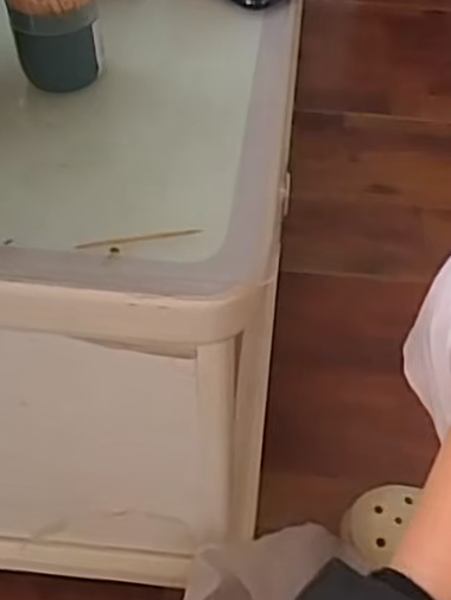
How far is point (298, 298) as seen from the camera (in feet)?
2.91

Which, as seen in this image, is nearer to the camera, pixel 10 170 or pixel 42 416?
pixel 10 170

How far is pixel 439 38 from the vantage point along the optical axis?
46.97 inches

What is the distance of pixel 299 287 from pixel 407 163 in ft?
0.90

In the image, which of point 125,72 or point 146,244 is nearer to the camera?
point 146,244

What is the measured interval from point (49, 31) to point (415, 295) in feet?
2.05

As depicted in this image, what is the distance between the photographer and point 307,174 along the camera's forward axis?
39.68 inches

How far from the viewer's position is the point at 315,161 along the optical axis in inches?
40.42

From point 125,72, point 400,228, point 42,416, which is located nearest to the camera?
point 125,72

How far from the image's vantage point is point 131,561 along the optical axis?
62.3 cm

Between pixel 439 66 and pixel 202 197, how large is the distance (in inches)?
36.20

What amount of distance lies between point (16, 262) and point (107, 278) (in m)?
0.04

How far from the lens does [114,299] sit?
33.9cm

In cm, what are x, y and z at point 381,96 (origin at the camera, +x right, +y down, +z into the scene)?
(23.3, -30.3, 110.4)

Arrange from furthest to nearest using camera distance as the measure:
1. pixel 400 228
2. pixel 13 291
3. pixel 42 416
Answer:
pixel 400 228 → pixel 42 416 → pixel 13 291

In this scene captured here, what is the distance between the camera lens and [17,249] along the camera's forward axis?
1.131 ft

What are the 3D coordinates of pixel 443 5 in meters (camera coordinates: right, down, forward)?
(0.375, -0.505, 1.239)

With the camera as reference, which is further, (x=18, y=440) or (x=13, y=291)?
(x=18, y=440)

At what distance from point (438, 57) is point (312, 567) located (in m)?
0.85

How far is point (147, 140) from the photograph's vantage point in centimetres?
38.8

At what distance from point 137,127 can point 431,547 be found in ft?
0.82

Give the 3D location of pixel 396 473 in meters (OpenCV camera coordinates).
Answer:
(0.173, 0.170, 0.798)

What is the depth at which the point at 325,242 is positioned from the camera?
3.077 ft
